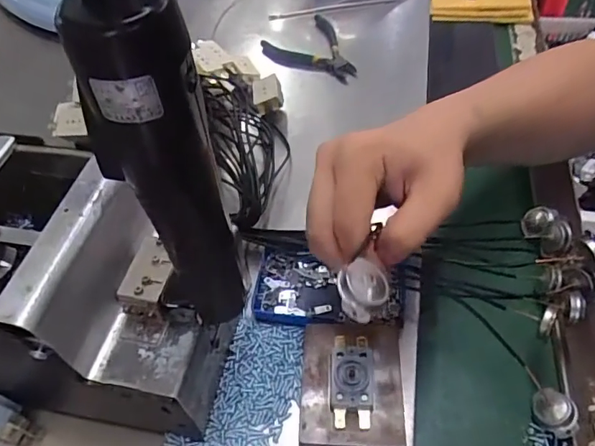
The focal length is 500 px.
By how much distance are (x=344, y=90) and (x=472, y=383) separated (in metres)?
0.341

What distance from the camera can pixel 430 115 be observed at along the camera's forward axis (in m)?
0.332

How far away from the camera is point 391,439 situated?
0.299 meters

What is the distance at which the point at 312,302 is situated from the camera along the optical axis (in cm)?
38.6

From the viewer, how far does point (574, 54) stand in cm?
39.5

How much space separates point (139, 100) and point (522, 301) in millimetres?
302

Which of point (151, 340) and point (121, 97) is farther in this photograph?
point (151, 340)

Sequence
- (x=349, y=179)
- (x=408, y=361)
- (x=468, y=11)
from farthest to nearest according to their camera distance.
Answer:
(x=468, y=11) → (x=408, y=361) → (x=349, y=179)

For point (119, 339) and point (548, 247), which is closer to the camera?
point (119, 339)

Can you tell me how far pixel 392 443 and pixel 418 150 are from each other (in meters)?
0.174

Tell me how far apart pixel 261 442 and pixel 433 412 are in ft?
0.403

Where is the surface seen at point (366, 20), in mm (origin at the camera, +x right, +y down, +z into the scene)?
(95, -278, 674)

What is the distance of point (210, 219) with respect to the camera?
25.4 centimetres

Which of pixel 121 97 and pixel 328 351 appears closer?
pixel 121 97

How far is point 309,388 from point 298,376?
2.9 cm

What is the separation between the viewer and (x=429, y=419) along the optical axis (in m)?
0.352

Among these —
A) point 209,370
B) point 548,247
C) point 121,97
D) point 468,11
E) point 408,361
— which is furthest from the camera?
point 468,11

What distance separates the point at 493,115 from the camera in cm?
35.3

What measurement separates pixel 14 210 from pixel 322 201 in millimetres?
216

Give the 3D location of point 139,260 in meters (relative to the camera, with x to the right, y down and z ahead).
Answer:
(-0.095, 0.022, 0.295)

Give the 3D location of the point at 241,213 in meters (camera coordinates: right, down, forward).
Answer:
(-0.046, -0.008, 0.406)

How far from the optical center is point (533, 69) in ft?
1.261

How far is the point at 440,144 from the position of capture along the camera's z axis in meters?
0.299
